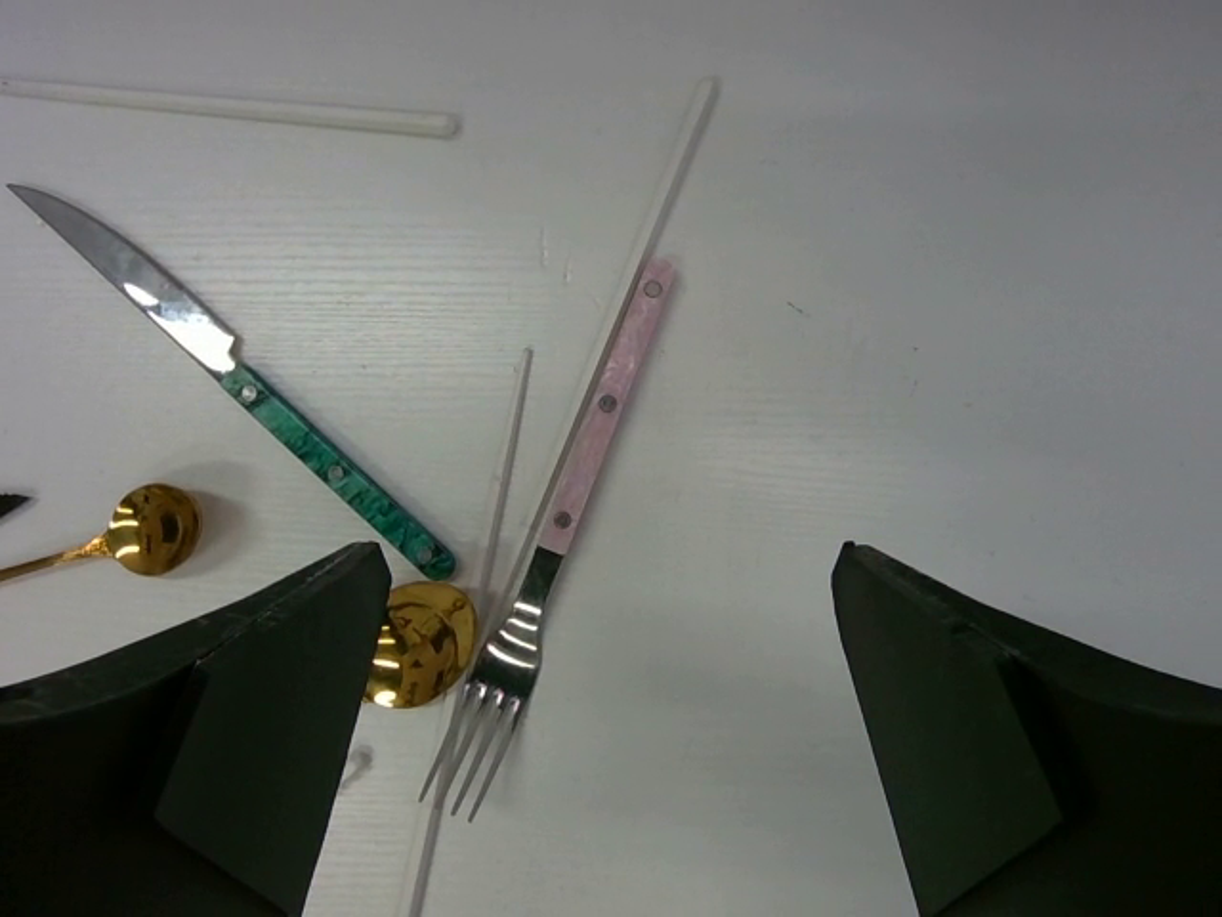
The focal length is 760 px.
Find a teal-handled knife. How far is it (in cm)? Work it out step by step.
Location: (117, 258)
Edges: (49, 193), (452, 570)
Span in the image = sqrt((452 - 49)^2 + (570 - 193)^2) = 552 px
Physical span ≈ 22.3 cm
Depth = focal length * physical span / span in the image = 760 * 22.3 / 552 = 30.7 cm
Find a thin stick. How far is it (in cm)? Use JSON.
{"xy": [440, 125], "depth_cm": 29.2}
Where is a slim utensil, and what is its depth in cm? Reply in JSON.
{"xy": [499, 688], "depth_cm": 28.5}
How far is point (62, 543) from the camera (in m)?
0.297
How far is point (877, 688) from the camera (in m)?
0.123
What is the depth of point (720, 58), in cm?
28.8
